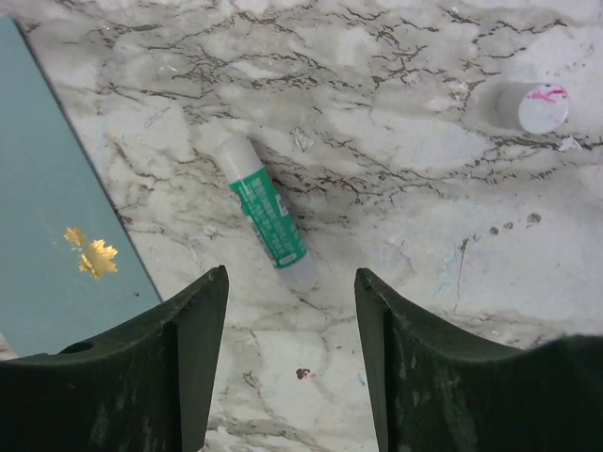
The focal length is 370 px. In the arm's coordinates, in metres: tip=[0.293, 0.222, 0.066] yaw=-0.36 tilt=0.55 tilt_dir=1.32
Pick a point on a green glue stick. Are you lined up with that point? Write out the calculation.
Green glue stick: at (268, 220)
Spot straight below the gripper: (296, 248)
Offset right in the picture ≈ -0.013 m
Offset up in the picture ≈ 0.014 m
Picture right, in the arm's axes = (cos(yaw), sin(yaw)) = (cos(-0.36), sin(-0.36)) = (0.936, -0.352)
Picture up, in the arm's axes = (-sin(yaw), cos(yaw)) = (0.352, 0.936)
Move = offset right × picture right + offset up × picture up = -0.013 × (0.936, -0.352) + 0.014 × (0.352, 0.936) = (-0.007, 0.018) m
New position = tip + move = (0.293, 0.222) + (-0.007, 0.018) = (0.286, 0.240) m
Length of the move = √((-0.007)² + 0.018²) = 0.019 m
Lined up (within 0.02 m)? 0.019 < 0.02, so yes
